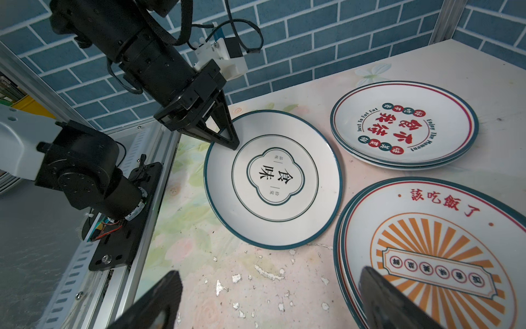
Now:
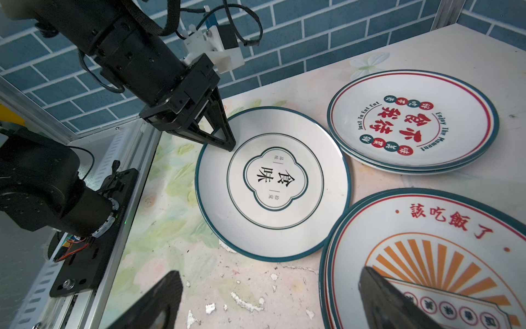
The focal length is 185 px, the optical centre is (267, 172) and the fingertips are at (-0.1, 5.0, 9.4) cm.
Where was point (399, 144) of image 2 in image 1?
[392, 145]
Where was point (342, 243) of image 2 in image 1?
[352, 222]
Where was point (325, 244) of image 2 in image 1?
[337, 224]
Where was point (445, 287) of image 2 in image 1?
[440, 254]
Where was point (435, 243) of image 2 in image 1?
[432, 221]
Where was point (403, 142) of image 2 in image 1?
[396, 143]
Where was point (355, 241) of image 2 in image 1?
[364, 219]
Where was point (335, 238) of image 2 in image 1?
[346, 219]
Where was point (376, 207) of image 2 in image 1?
[381, 192]
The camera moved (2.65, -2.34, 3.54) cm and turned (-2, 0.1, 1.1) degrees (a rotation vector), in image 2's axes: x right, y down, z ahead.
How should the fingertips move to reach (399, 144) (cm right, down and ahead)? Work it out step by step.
In image 1: (392, 145)
Lens distortion: small
Without the rotation = (392, 145) rotated by (2, -0.1, -1.1) degrees = (392, 136)
Disparity in y = 136 − 144 = -8 px, too small to triangulate
Estimated depth ≈ 25.8 cm
Right of the camera ≈ 18.5 cm
Down from the camera ≈ -3.6 cm
Offset = (right, down, depth) − fingertips = (18.5, -3.6, 25.8) − (-0.1, 5.0, 9.4) = (18.6, -8.6, 16.4) cm
Between the fingers? no
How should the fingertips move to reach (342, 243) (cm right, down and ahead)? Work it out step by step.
In image 1: (352, 222)
Lens distortion: small
Without the rotation = (352, 222) rotated by (2, -0.1, -1.1) degrees = (352, 213)
Disparity in y = 213 − 243 = -30 px
Pixels from centre = 213 − 172 = 41 px
Depth = (focal length × move down − pixels from centre × move ahead) / disparity = (185 × (-2.34) − 41 × 3.54) / (-30) = (-432.9 − 145.14) / (-30) = -578.04 / (-30) = 19.3 cm
Right of the camera ≈ 7.8 cm
Down from the camera ≈ 6.9 cm
Offset = (right, down, depth) − fingertips = (7.8, 6.9, 19.3) − (-0.1, 5.0, 9.4) = (7.9, 1.9, 9.9) cm
Between the fingers? no
